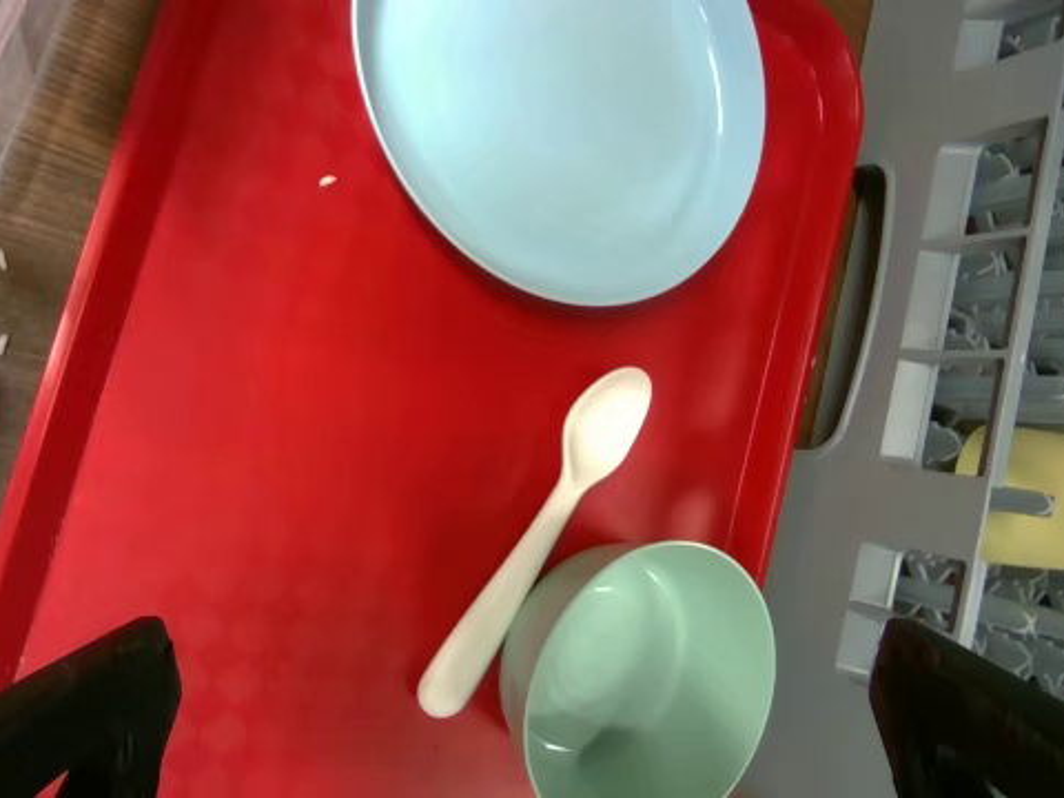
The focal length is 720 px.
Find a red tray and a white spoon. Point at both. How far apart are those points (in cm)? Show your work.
Red tray: at (287, 473), depth ≈ 25.1 cm
White spoon: at (610, 406), depth ≈ 29.9 cm
Gap across the image ≈ 12.0 cm
Depth gap = 29.9 - 25.1 = 4.8 cm
Distance = sqrt(gap across the image^2 + depth gap^2) = sqrt(12.0^2 + 4.8^2) = 12.9 cm
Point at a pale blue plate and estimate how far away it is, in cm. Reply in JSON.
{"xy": [566, 109], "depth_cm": 29.4}
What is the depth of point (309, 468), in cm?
25.4
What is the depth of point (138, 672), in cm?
8.6
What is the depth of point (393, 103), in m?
0.259
